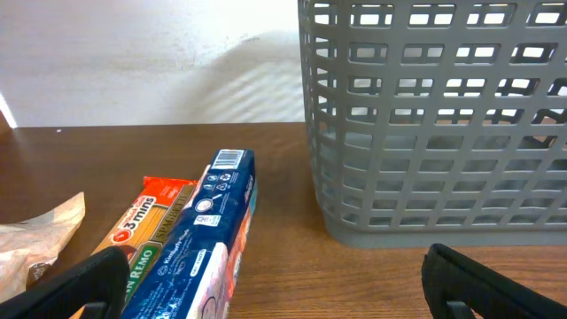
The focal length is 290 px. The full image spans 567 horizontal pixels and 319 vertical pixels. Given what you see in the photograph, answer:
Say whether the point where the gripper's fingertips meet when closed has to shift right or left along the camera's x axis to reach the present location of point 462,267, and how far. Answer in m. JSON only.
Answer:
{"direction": "right", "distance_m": 0.049}

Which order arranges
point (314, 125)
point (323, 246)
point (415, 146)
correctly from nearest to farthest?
point (415, 146) < point (314, 125) < point (323, 246)

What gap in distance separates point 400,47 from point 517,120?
0.371 feet

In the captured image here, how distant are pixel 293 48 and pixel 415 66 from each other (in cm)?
39.8

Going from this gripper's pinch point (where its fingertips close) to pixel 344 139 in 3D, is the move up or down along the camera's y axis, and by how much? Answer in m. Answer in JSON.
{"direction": "up", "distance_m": 0.051}

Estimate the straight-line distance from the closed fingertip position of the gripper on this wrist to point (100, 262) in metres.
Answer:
0.05

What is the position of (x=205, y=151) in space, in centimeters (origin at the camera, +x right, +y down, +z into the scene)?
(-14.0, -1.4, 51.3)

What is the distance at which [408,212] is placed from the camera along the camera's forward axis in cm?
27.0

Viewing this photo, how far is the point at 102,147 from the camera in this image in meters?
0.54

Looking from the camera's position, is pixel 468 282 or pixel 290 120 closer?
pixel 468 282

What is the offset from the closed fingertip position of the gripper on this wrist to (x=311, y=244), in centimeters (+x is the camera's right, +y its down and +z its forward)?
(3.1, 6.0, 22.7)

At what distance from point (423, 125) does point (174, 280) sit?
0.21 m

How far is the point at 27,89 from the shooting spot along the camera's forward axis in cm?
58.5

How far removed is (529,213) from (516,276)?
0.209ft

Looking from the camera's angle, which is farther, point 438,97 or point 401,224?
point 401,224

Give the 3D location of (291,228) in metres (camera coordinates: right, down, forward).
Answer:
(0.007, 0.081, 0.344)

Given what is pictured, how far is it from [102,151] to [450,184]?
55.4 cm

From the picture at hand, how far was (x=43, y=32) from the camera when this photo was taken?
53.1 cm

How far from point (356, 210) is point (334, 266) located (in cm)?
6.5

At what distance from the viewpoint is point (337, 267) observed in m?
0.29

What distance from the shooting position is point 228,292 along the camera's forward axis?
24.7 cm

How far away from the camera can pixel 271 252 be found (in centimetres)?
31.3

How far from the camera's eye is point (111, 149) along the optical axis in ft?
1.74

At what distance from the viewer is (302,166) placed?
46.6cm

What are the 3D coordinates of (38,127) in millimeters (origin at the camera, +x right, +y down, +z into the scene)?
(-544, -73, 628)

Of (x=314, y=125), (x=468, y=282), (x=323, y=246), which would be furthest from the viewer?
(x=323, y=246)

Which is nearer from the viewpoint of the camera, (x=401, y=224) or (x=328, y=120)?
(x=328, y=120)
